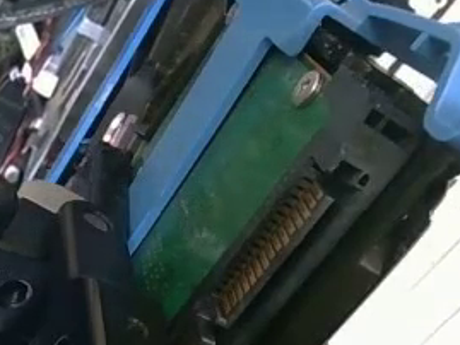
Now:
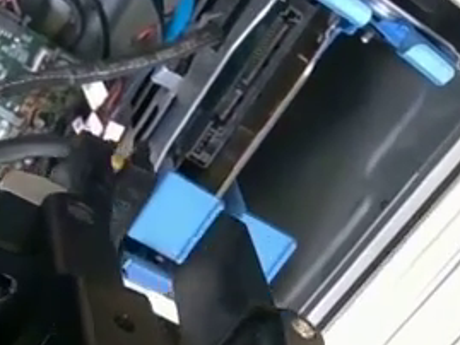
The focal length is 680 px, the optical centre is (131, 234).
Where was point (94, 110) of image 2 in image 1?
[28, 59]
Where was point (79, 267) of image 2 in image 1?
on the gripper
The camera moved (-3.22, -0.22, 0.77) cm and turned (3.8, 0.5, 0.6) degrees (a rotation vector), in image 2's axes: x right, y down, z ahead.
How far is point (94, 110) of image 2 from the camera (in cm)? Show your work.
In image 1: (28, 59)
Lens distortion: small
With the camera's turn undone = (28, 59) rotated by (-3.8, -0.5, -0.6) degrees = (22, 107)
Shift in x = 22 - 94 = -72 px
Pixels from centre = 22 - 131 = -109 px
Depth = (focal length * move right - pixels from centre * move ahead) / shift = (680 * (-3.22) - (-109) * 0.77) / (-72) = (-2189.6 - (-83.93)) / (-72) = -2105.67 / (-72) = 29.2 cm
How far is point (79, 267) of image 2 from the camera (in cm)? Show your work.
In image 1: it moves with the camera, so can't triangulate
Depth: about 10.3 cm
